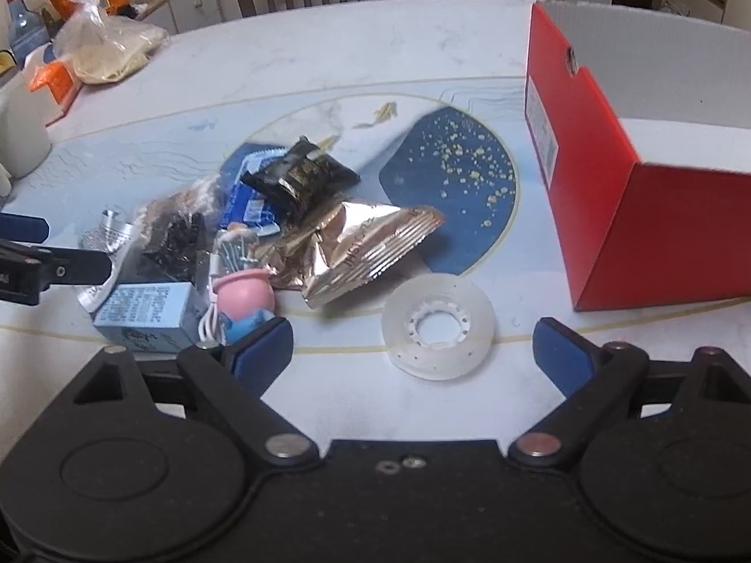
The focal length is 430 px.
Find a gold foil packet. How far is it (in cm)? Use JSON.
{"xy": [349, 241], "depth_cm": 22.9}
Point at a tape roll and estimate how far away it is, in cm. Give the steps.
Position in the image: (422, 296)
Opposite edges: (382, 327), (496, 327)
Size in pixels = 496 − 382 = 114 px
Real size ≈ 5.9 cm
Depth = focal length × real size / size in pixels = 430 × 5.9 / 114 = 22.3 cm
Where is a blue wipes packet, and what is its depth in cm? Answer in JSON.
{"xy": [248, 208], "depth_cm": 27.4}
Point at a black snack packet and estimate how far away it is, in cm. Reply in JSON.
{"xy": [289, 195], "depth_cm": 25.7}
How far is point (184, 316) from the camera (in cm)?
20.2
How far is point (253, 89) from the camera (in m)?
0.399
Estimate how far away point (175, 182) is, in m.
0.299
